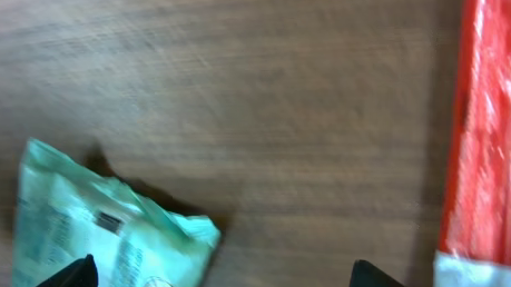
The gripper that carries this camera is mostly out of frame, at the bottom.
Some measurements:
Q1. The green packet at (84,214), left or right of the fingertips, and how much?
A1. 5.0 cm left.

